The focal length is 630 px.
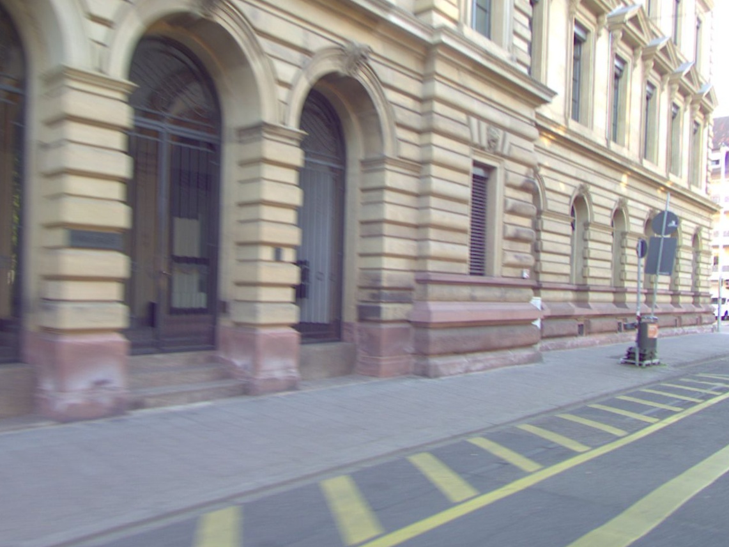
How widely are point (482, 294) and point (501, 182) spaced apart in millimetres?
2388

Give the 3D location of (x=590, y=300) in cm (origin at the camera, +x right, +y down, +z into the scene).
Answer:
(660, 77, 1994)

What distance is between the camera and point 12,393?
619 cm

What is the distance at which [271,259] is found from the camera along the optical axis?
28.3 feet

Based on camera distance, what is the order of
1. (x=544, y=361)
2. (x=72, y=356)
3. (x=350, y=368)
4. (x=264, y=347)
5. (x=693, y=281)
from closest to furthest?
(x=72, y=356) → (x=264, y=347) → (x=350, y=368) → (x=544, y=361) → (x=693, y=281)

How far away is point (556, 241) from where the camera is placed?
17.9m

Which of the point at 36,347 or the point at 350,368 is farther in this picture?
the point at 350,368

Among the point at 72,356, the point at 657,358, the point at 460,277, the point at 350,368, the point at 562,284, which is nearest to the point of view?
the point at 72,356

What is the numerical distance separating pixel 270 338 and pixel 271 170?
221cm

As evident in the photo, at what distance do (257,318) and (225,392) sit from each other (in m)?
1.05

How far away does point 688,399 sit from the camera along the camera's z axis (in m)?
10.5

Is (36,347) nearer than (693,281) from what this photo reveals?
Yes

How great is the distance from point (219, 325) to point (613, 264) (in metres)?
16.0

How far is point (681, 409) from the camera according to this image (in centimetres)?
958

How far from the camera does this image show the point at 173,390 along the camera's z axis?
24.3ft

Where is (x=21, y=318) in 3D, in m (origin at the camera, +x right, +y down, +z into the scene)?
(-3.79, 0.47, 6.58)

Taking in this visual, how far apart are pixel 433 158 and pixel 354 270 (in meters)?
2.36

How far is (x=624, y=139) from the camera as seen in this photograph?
75.3 feet

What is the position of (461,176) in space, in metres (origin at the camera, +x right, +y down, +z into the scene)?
(1.75, -1.73, 12.19)

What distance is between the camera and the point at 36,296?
6534 millimetres

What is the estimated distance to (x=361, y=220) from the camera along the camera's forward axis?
10997 millimetres

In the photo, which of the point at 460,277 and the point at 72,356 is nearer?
the point at 72,356

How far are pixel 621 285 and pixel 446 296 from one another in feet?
43.2
